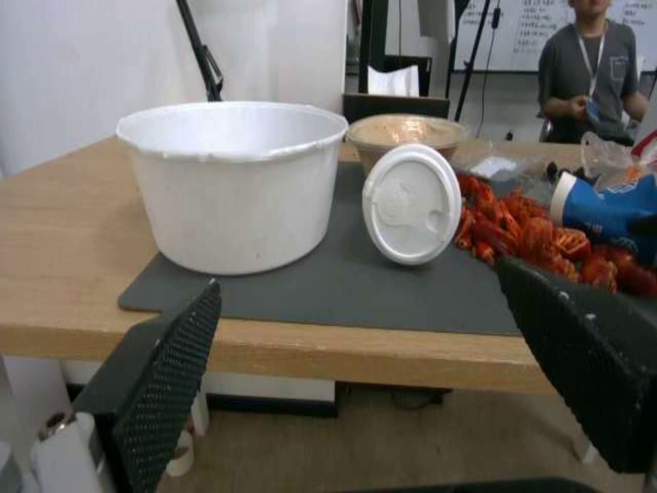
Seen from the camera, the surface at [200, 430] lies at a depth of 109.4 cm.
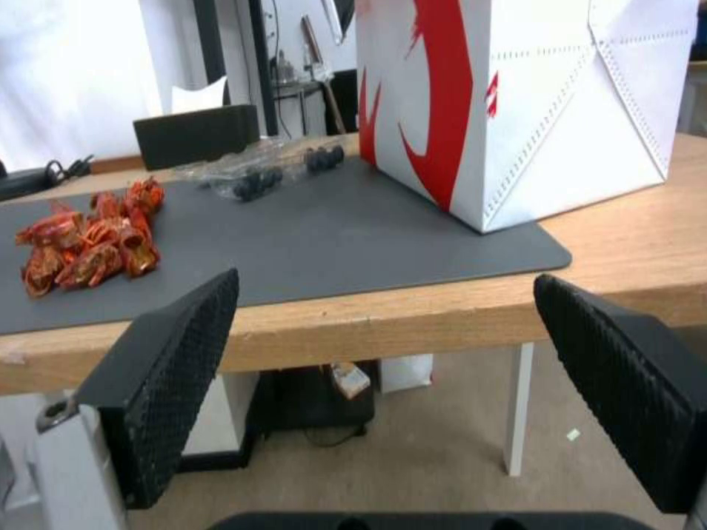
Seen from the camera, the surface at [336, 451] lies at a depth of 114.8 cm.
